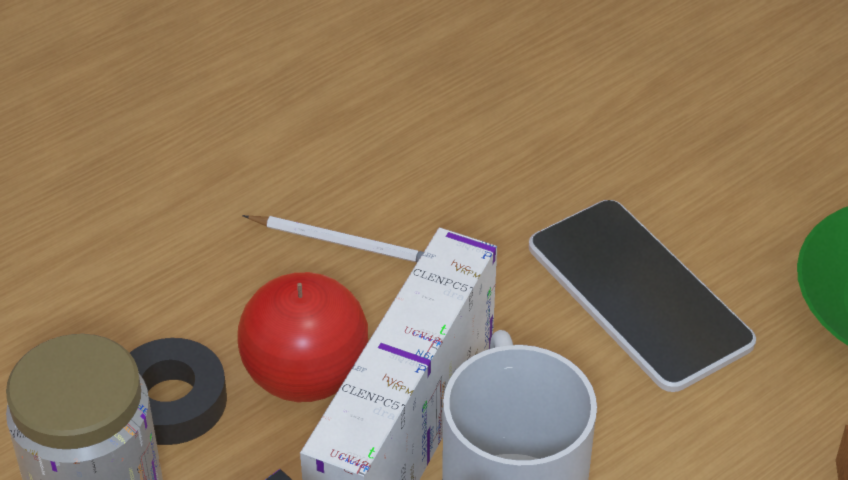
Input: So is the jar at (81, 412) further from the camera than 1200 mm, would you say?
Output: No
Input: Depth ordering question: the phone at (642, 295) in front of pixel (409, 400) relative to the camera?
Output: No
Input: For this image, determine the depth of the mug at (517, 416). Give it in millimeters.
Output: 1000 mm
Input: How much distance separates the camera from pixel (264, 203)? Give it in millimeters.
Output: 1173 mm
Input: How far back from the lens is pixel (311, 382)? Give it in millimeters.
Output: 1016 mm
